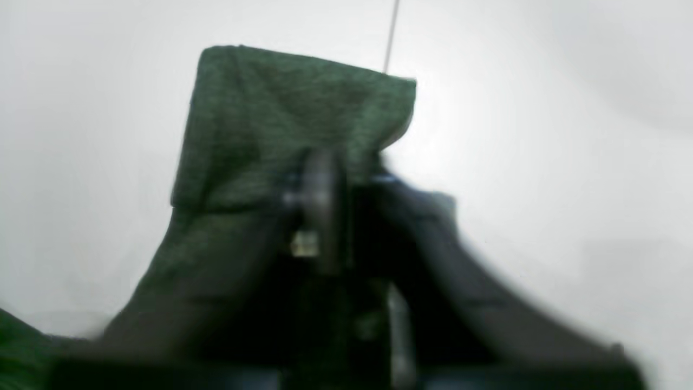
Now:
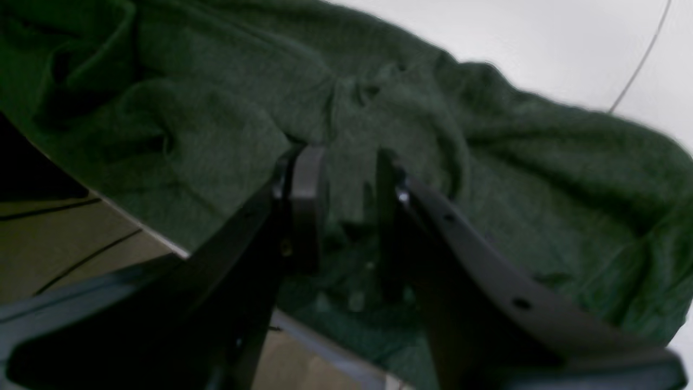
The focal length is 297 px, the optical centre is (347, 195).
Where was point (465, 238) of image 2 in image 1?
on the gripper
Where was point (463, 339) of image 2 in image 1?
on the gripper
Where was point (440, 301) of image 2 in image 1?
on the gripper
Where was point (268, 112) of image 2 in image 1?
out of view
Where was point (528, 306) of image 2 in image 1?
on the gripper
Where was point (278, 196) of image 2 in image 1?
on the gripper
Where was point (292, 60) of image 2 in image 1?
out of view
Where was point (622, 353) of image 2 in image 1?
on the gripper
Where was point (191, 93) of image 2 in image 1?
out of view
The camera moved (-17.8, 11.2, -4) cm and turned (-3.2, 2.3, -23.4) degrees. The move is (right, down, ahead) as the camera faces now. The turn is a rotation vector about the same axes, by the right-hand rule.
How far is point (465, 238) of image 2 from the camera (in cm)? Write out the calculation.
In image 1: it moves with the camera, so can't triangulate
Depth by eye ≈ 7.1 cm
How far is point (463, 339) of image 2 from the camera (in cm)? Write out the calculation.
In image 1: it moves with the camera, so can't triangulate
Depth by eye ≈ 6.6 cm
